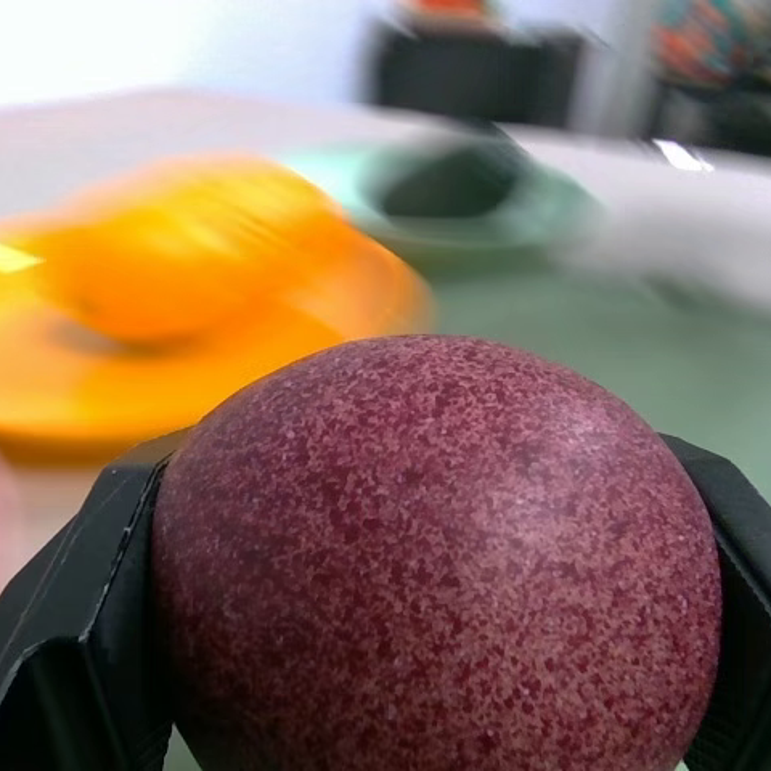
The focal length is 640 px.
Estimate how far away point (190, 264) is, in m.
0.215
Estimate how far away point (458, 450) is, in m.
0.062
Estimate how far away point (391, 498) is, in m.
0.060
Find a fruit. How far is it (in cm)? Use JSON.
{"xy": [436, 561], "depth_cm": 5.7}
